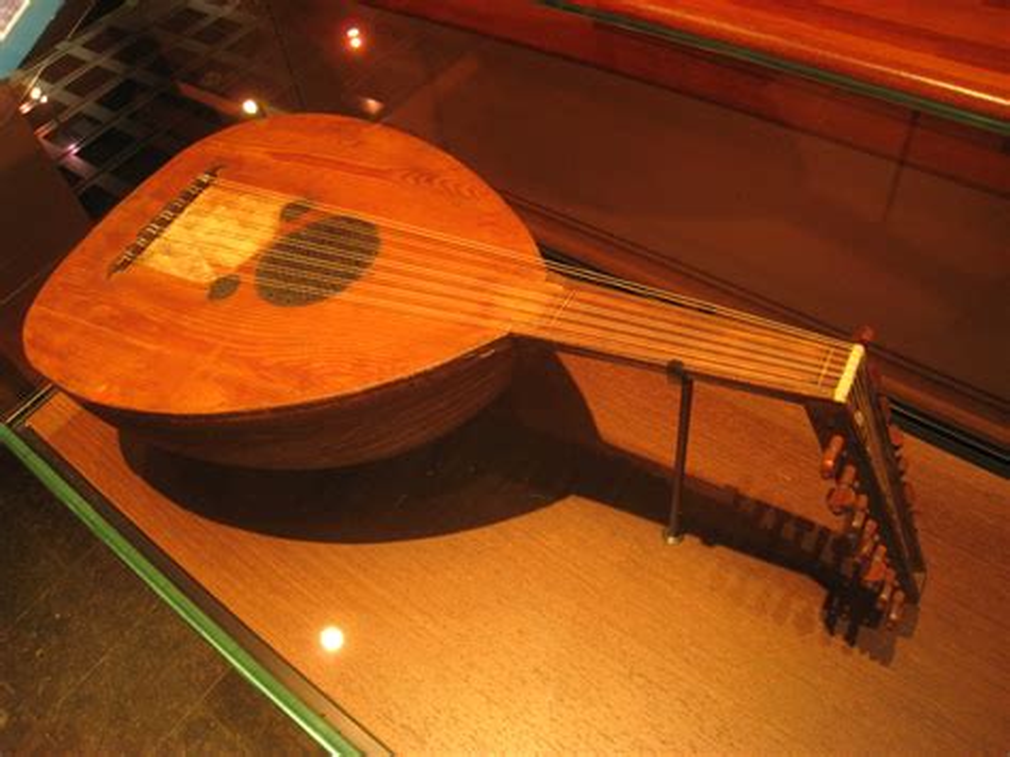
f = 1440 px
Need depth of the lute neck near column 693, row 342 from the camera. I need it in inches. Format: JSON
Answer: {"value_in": 42.5}
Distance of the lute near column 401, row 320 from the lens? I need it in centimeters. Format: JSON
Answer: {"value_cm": 116.5}
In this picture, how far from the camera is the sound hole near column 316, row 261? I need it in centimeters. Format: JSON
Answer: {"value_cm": 123.8}
